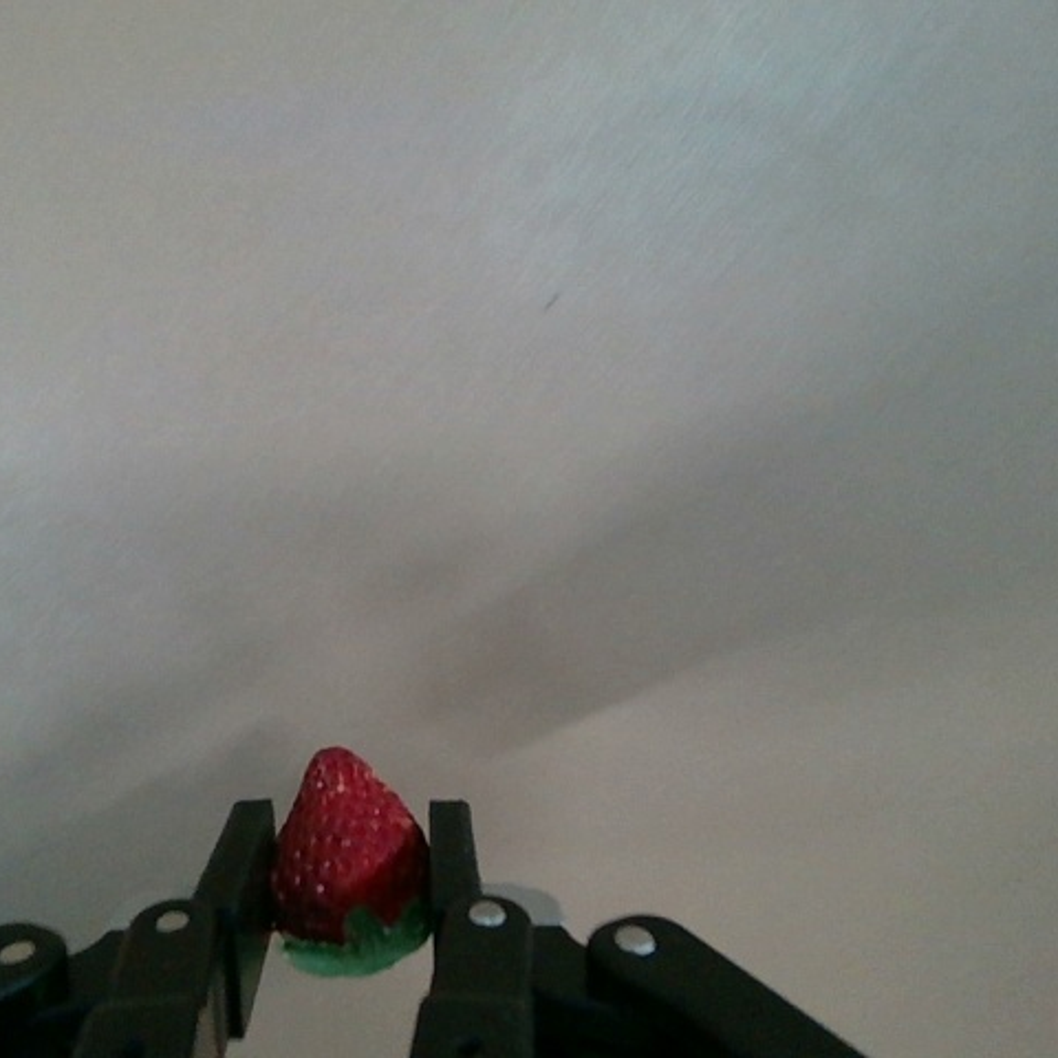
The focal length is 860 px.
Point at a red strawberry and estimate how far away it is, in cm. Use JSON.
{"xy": [353, 854], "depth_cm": 14.4}
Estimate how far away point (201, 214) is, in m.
0.194
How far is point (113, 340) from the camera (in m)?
0.200
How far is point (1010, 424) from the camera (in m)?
0.203
